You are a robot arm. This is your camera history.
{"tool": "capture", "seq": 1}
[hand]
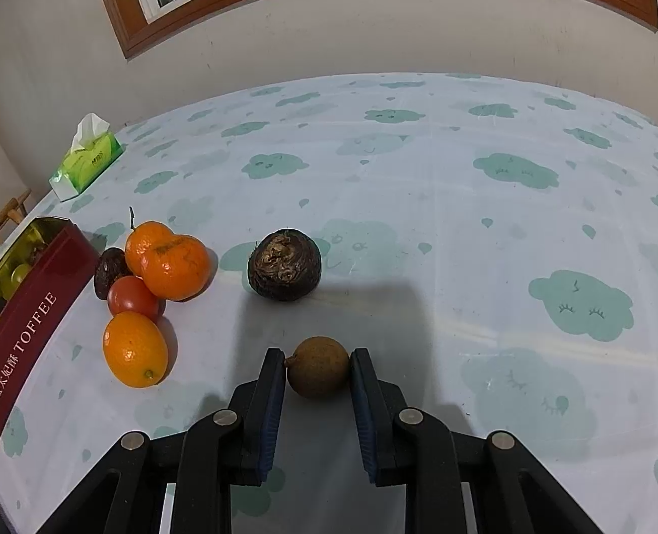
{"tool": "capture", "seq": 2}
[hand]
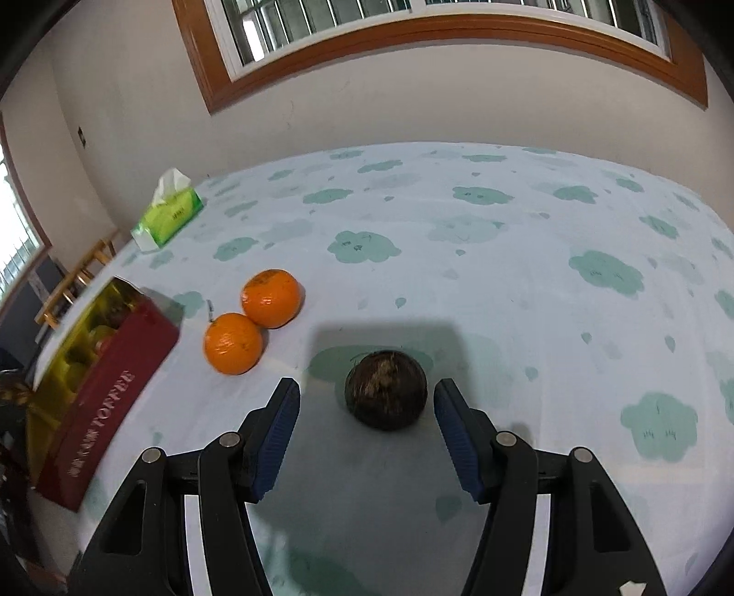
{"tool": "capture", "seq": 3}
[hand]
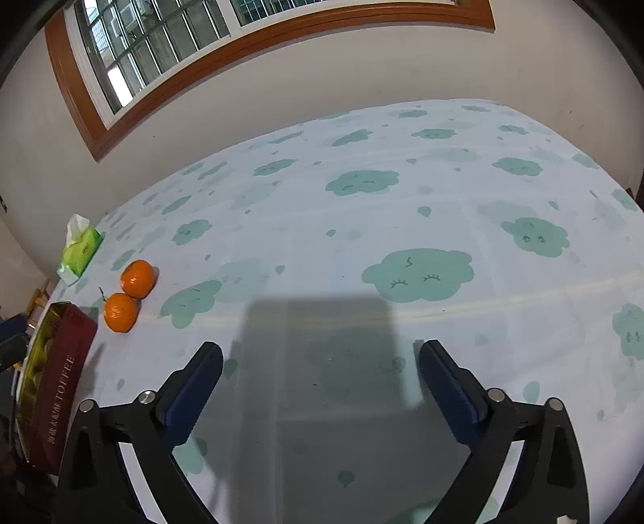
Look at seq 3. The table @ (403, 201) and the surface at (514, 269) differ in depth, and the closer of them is the surface at (514, 269).
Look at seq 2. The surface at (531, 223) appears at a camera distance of 8.3 inches.
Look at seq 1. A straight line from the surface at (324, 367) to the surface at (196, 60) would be 37.2 inches long.
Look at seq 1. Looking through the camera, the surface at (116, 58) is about 27.8 inches away.
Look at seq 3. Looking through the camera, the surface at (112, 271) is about 11.5 inches away.
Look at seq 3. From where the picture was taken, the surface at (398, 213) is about 7.3 inches away.
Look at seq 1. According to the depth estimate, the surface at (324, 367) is 4.3 inches from the camera.
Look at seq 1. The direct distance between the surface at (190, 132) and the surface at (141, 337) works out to 15.5 inches.
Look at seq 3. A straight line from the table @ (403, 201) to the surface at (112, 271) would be 16.3 inches long.
